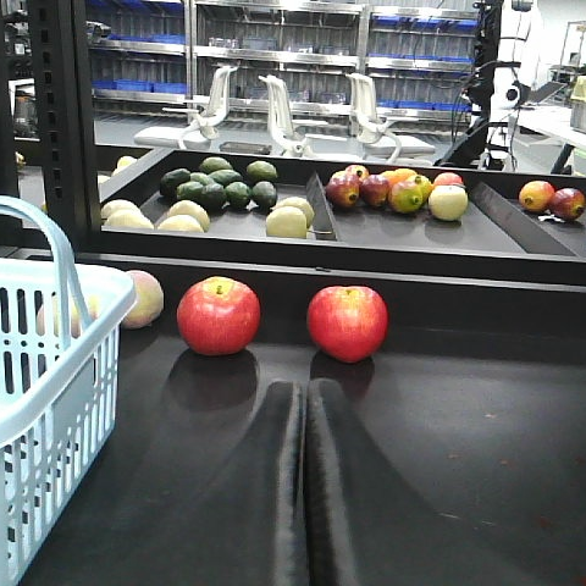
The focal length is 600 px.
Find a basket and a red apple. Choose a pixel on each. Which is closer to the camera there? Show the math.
Basket: pixel (15, 421), depth ≈ 33.7 cm
Red apple: pixel (217, 311), depth ≈ 68.9 cm
Comparison: 33.7 < 68.9
Closer: basket
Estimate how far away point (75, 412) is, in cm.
45.8
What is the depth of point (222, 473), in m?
0.081
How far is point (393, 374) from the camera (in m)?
0.715
